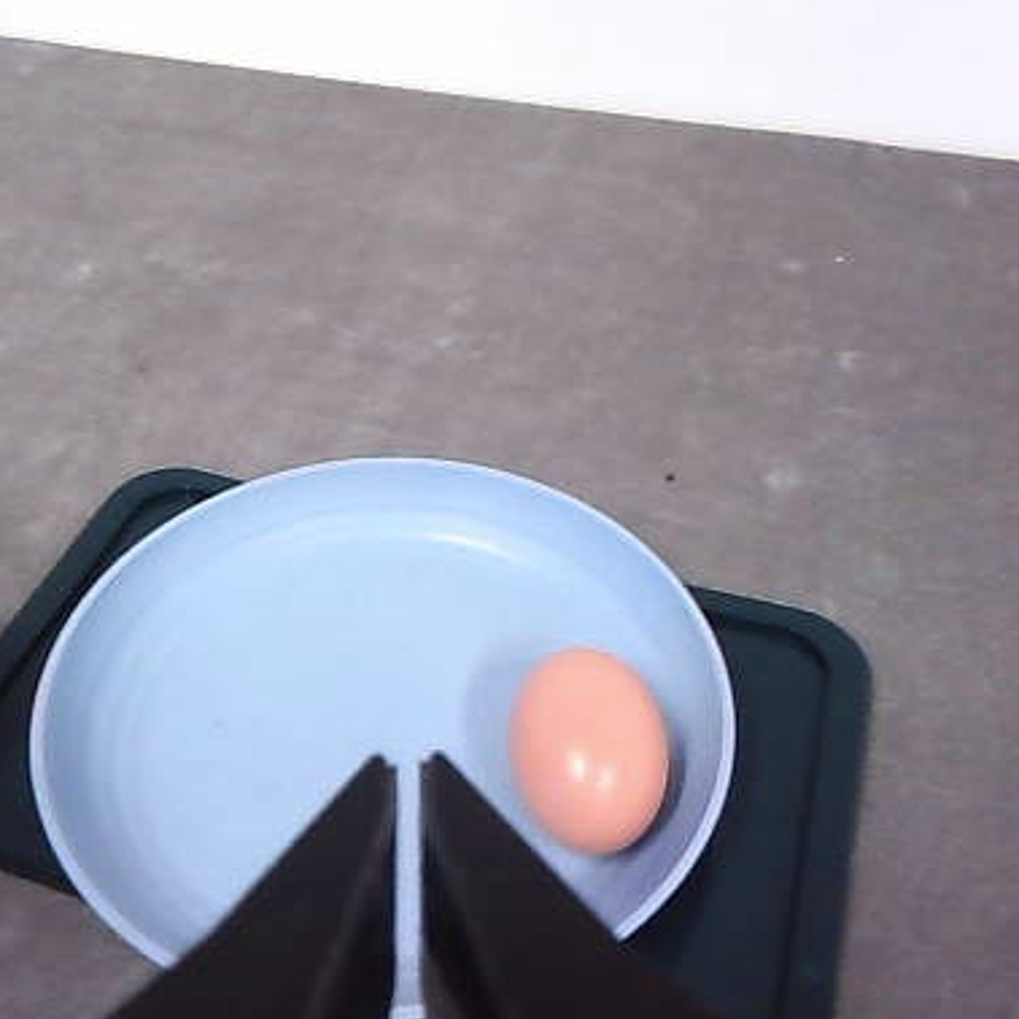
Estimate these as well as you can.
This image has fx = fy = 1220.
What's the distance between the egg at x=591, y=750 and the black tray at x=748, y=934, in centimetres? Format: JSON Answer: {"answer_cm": 6.6}
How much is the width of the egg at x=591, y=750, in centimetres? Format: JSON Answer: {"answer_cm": 4.3}
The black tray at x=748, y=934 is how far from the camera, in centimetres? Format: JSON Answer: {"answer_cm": 32.7}
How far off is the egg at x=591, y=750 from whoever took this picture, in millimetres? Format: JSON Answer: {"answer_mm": 322}
